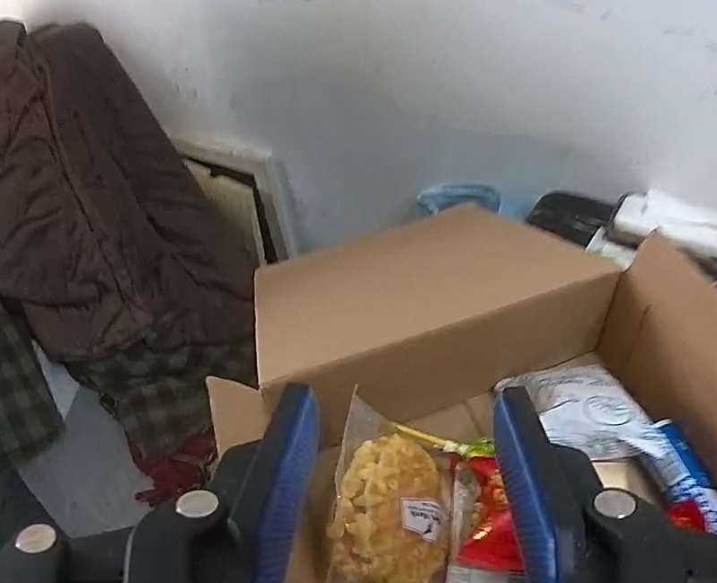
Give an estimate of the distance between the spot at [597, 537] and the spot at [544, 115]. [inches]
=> 20.5 in
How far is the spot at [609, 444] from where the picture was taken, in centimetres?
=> 26.8 cm
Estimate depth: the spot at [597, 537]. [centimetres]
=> 7.1 cm
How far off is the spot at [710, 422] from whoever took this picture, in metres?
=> 0.265 m
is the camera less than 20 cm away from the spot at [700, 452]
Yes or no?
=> No
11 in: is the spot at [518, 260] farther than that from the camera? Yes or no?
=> Yes
